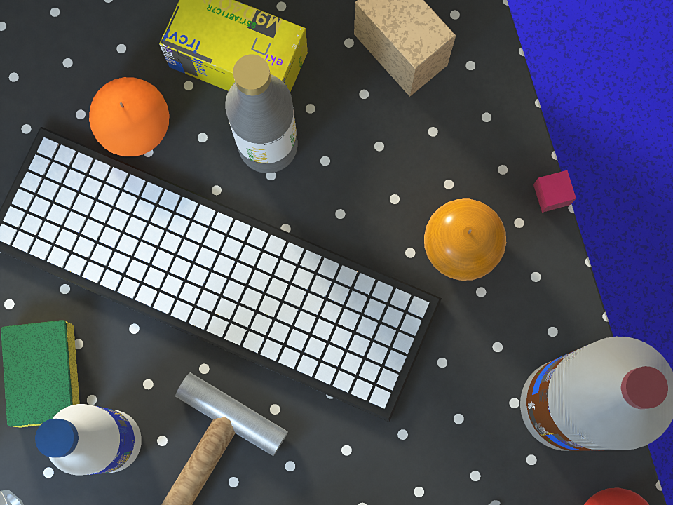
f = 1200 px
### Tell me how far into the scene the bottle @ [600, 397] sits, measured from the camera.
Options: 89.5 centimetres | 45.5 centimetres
89.5 centimetres

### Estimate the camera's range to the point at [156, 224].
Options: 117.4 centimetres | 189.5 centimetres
117.4 centimetres

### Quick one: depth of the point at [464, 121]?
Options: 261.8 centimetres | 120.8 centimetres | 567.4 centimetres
120.8 centimetres

